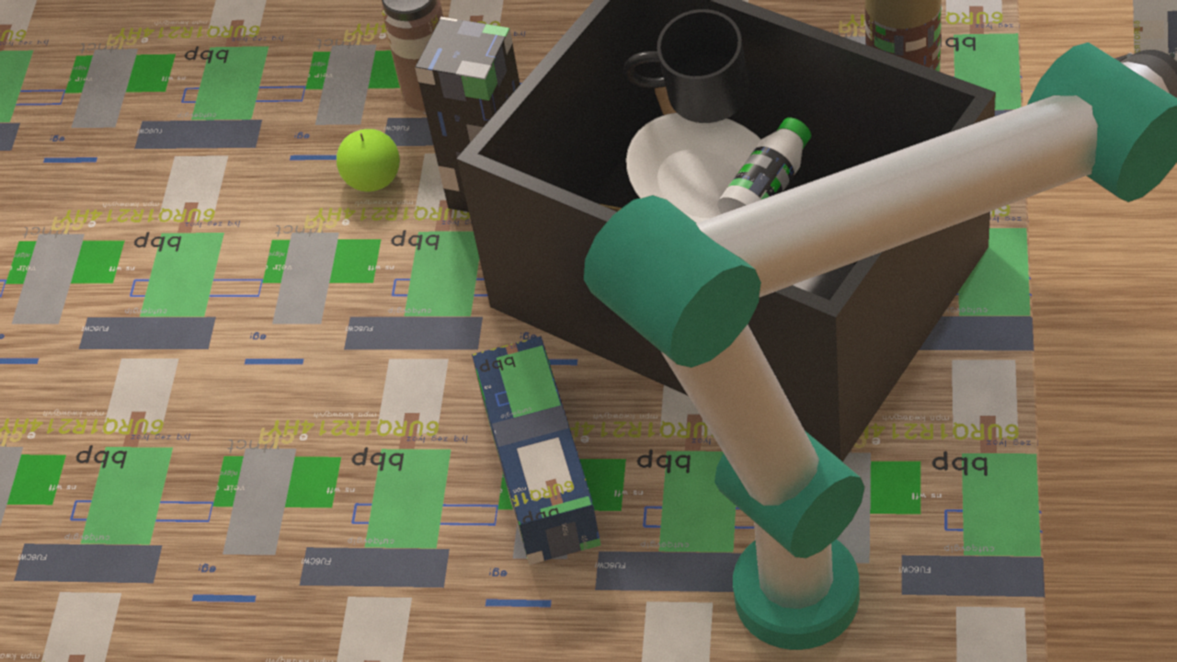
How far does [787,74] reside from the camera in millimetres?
2237

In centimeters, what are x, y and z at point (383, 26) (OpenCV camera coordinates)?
(-22.9, -34.1, 256.8)

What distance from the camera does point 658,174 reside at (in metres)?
2.196

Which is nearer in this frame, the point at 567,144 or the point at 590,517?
the point at 590,517

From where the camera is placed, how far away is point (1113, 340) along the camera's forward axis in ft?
10.120

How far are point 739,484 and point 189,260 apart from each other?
2.471 ft

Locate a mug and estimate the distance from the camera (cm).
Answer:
(698, 66), 224.2 cm

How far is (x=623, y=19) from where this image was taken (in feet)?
7.475

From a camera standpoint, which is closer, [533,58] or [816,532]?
[816,532]

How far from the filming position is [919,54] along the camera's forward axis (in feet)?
7.542

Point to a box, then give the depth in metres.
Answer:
(536, 450), 2.097 metres

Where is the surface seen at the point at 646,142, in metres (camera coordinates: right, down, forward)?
(0.056, -0.181, 2.202)

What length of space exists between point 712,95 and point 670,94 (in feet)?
0.158

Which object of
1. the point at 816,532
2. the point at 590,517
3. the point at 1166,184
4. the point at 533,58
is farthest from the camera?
the point at 1166,184

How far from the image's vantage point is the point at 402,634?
2070mm

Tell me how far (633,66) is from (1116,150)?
635 mm

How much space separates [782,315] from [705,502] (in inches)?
8.50

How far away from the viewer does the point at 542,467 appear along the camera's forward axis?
2085 mm

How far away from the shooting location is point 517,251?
2.187 meters
